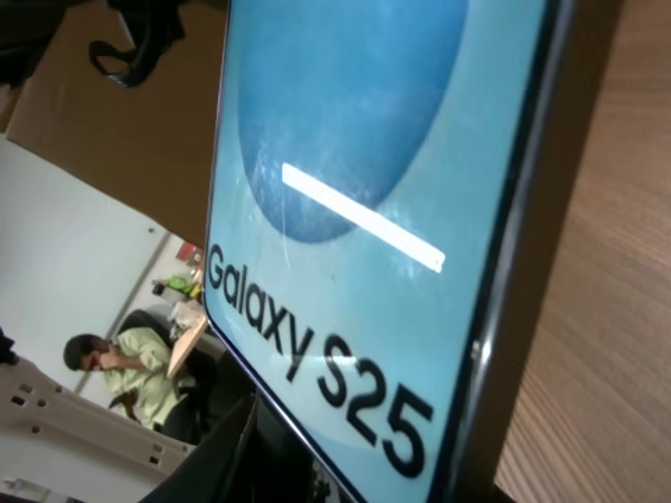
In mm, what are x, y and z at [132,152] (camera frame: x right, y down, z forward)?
(-352, -171, 777)

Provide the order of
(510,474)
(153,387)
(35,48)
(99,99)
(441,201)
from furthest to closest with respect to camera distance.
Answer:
(153,387), (99,99), (510,474), (35,48), (441,201)

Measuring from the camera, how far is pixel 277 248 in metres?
0.066

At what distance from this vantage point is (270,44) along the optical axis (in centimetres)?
6.8

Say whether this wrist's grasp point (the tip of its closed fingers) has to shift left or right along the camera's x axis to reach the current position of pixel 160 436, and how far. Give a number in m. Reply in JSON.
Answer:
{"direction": "left", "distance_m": 0.139}

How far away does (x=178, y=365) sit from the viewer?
238.8 centimetres

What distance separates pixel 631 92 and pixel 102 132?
2.480 feet

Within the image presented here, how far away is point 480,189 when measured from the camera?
0.039m

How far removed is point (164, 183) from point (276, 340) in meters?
0.804

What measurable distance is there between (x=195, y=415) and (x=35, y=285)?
46.40 inches

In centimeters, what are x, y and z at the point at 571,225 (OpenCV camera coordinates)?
(21.6, -2.4, 41.7)

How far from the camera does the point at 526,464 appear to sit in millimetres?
338

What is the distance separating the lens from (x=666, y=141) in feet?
1.230

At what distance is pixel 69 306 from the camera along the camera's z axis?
263.1cm

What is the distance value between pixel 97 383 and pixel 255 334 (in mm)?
3014

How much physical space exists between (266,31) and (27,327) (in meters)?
3.151

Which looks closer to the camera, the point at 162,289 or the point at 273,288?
the point at 273,288

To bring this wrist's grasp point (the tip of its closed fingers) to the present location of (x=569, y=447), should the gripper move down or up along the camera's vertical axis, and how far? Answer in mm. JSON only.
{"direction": "down", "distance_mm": 103}

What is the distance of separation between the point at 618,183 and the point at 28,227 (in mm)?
2833

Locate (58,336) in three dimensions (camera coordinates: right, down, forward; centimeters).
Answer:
(-165.3, 50.4, 266.5)

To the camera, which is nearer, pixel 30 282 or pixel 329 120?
pixel 329 120

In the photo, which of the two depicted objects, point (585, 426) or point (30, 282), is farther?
point (30, 282)

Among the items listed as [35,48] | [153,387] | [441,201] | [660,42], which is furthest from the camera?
[153,387]

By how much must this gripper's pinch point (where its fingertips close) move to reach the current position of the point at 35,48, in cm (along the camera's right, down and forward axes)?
(-15.2, -13.8, 13.2)

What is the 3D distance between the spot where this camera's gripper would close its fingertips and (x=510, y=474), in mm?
315

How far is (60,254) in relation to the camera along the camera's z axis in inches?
99.83

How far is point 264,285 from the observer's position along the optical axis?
0.228 feet
